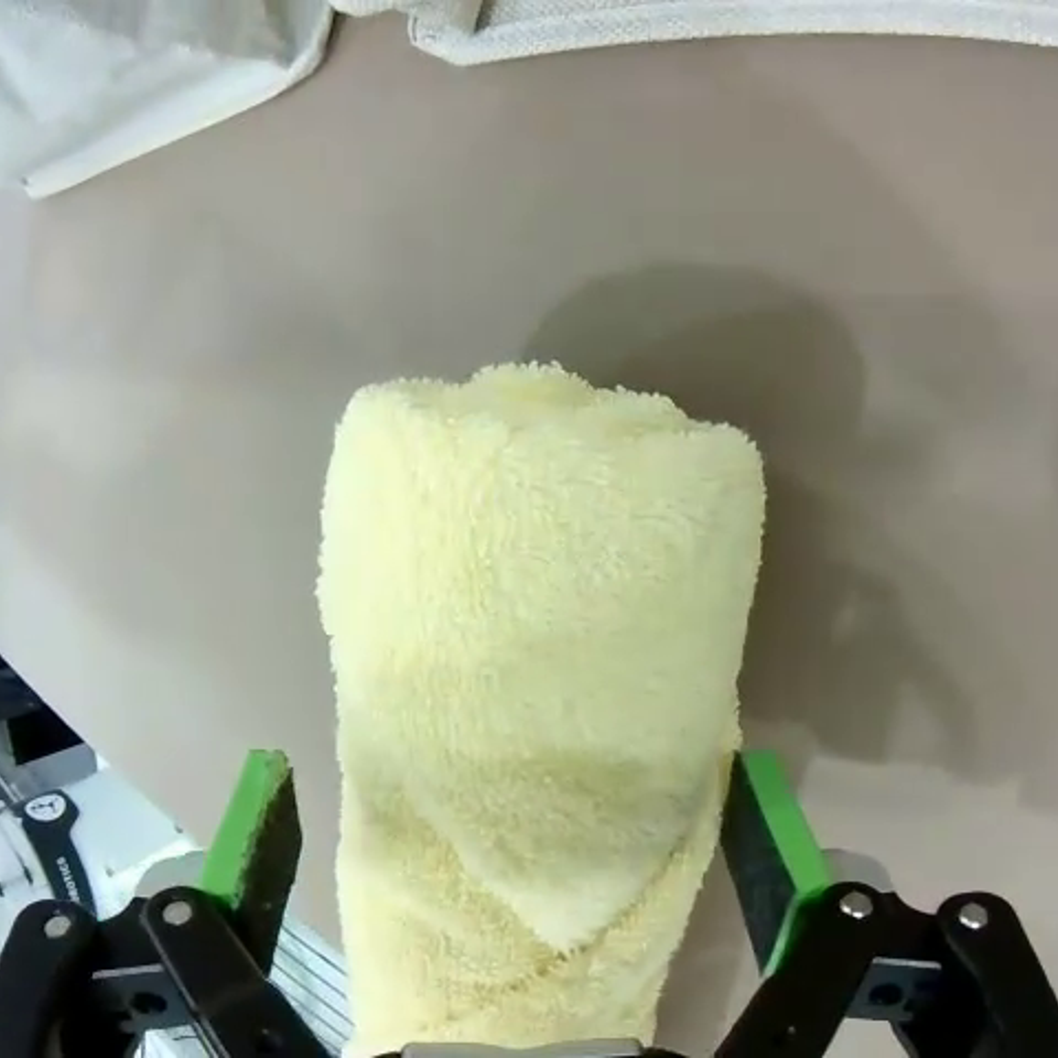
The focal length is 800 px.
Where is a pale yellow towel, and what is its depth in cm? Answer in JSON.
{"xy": [538, 662], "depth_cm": 11.8}
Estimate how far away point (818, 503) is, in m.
0.151
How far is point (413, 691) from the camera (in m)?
0.121
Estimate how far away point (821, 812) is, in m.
0.162
